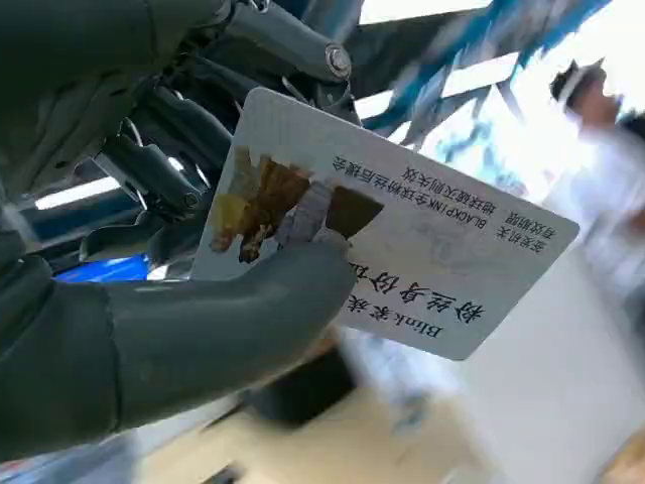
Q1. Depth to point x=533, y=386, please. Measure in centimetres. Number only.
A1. 37.6

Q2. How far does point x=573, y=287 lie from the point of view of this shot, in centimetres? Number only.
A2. 40.6

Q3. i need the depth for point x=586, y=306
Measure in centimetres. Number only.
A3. 40.6

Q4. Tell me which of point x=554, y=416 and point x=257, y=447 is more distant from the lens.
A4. point x=257, y=447

